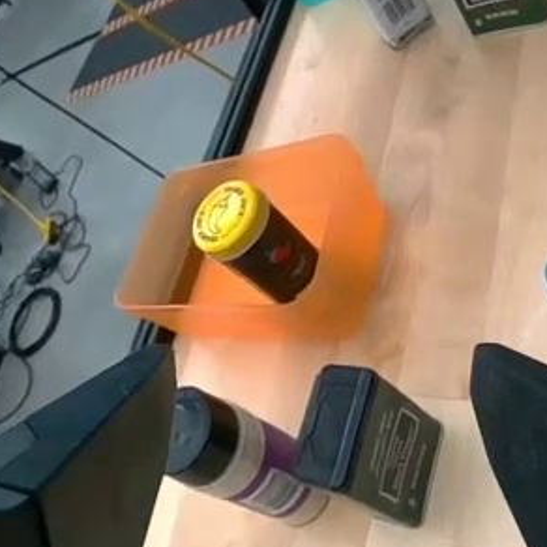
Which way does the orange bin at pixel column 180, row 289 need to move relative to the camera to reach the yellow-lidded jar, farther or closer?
closer

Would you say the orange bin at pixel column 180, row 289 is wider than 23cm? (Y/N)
N

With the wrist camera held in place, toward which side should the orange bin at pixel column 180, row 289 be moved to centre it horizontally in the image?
right

